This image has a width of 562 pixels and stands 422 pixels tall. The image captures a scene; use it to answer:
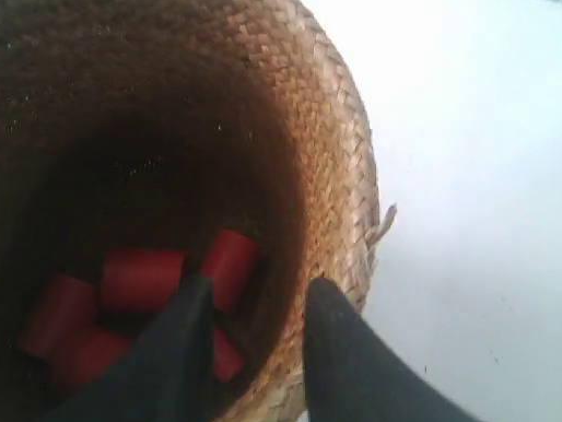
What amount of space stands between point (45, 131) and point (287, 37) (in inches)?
7.47

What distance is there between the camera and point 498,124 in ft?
1.72

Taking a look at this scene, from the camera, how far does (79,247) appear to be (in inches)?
16.42

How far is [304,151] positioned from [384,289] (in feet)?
0.68

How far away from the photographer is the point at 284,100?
0.29m

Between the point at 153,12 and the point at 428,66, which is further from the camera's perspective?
the point at 428,66

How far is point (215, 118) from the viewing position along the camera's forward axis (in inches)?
14.49

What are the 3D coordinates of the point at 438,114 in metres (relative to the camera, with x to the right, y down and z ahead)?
(0.153, -0.094, 0.526)

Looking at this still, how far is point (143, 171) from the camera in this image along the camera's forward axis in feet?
1.46

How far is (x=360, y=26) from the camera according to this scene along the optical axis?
1.842ft

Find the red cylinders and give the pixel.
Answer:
(140, 279)

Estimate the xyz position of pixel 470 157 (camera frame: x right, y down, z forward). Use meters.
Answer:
(0.177, -0.050, 0.509)

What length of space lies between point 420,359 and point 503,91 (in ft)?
0.92

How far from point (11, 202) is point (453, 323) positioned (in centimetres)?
34.5

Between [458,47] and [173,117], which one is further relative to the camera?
[458,47]

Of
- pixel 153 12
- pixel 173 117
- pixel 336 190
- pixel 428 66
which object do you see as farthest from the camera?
pixel 428 66

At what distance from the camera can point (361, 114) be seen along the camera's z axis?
225mm

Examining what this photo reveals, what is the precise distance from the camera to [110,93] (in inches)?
14.10
